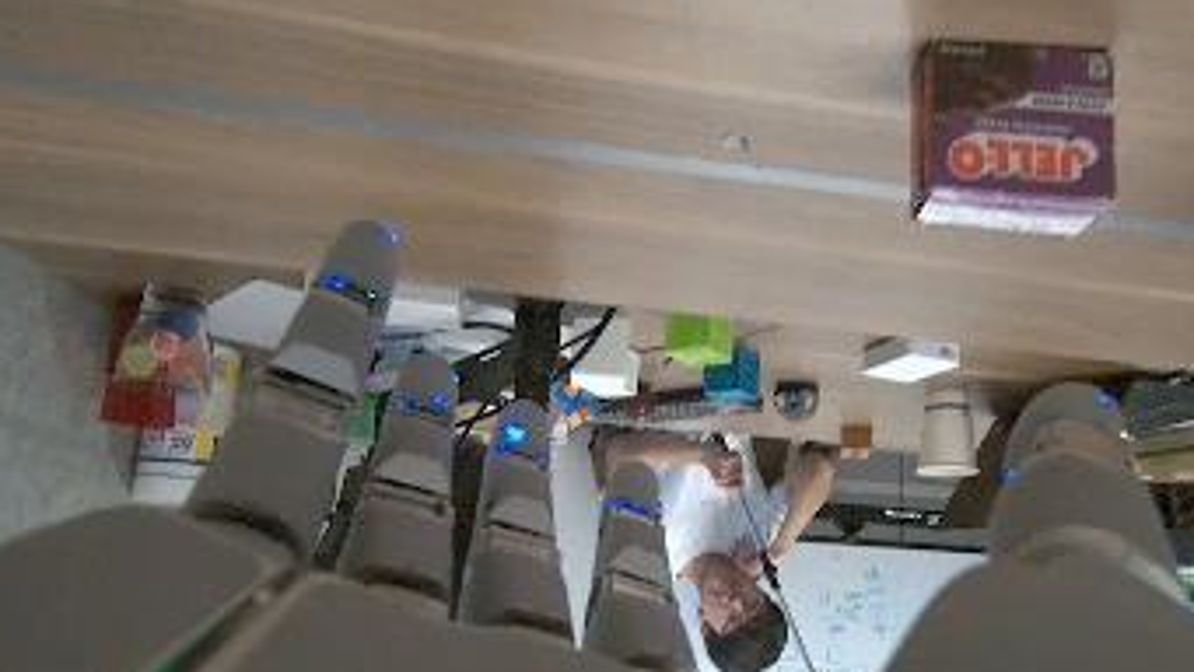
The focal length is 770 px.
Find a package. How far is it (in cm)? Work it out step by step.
Location: (1013, 134)
Endpoints: (915, 138), (1115, 138)
Size in pixels = 1115 - 915 = 200 px
Actual size ~ 9.2 cm
Distance = focal length * actual size / size in pixels = 770 * 9.2 / 200 = 35.4 cm
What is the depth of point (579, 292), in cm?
70.2
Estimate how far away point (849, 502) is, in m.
2.28
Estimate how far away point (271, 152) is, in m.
0.50
